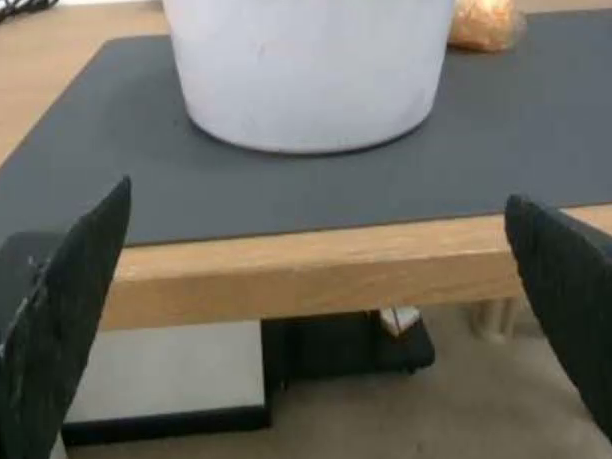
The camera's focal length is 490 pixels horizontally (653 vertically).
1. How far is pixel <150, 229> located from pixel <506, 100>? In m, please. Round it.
About 0.30 metres apart.
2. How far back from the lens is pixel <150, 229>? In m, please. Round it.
It's about 0.27 metres away.
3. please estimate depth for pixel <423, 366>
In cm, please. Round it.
That's 128 centimetres.
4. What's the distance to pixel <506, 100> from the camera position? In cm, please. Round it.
Estimated at 41 centimetres.
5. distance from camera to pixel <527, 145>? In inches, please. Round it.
That's 14 inches.
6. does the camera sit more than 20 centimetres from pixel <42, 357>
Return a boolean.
False
